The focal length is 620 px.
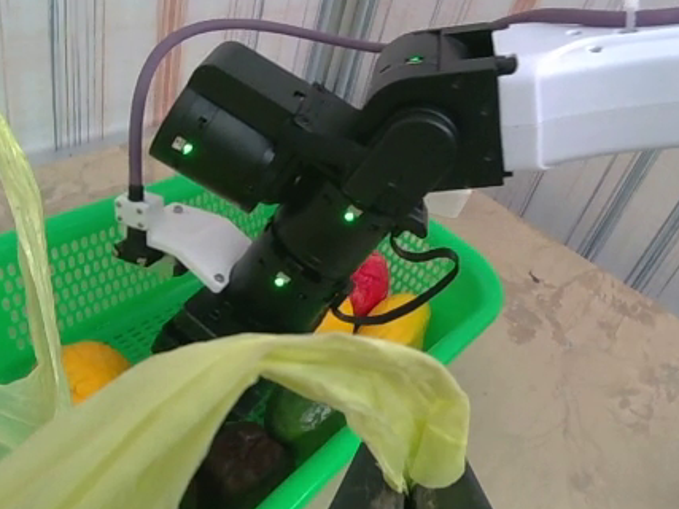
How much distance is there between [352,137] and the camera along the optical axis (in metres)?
0.284

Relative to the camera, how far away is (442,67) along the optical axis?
10.03 inches

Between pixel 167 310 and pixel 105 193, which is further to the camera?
pixel 105 193

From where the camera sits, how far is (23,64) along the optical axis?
622mm

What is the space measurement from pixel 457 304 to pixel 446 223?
0.222 meters

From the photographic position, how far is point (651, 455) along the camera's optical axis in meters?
0.539

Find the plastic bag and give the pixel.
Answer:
[134,463]

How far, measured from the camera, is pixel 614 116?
251mm

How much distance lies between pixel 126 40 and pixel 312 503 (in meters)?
0.525

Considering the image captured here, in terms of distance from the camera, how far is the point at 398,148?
265mm

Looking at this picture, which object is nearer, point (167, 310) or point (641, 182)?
point (167, 310)

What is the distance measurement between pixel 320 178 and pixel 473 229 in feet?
1.582

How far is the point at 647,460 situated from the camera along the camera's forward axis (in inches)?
20.97

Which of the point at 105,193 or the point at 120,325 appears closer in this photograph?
the point at 120,325

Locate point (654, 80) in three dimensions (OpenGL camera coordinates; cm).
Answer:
(13.0, 7.2, -24.1)

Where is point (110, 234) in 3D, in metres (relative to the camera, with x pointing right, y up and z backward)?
(-0.168, 0.015, -0.473)

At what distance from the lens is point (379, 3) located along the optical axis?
34.96 inches

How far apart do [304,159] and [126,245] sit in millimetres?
137
